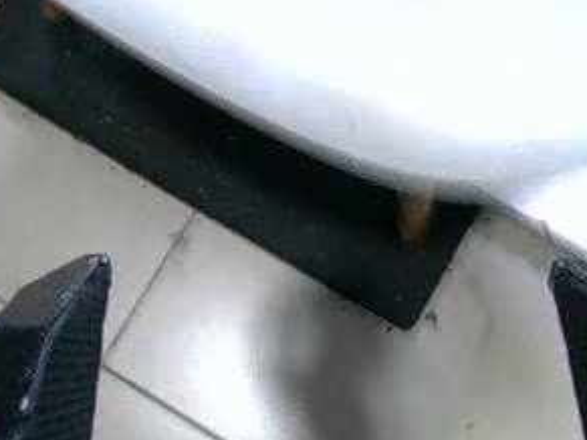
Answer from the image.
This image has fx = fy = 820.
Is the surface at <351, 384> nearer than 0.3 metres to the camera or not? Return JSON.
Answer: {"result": false}
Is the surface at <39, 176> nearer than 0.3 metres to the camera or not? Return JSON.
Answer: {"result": false}
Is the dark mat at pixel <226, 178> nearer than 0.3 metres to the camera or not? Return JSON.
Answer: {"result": false}
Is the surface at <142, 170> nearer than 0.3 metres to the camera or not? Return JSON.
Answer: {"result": false}
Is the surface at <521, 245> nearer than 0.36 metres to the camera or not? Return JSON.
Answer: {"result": false}
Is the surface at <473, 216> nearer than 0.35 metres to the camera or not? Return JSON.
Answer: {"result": false}
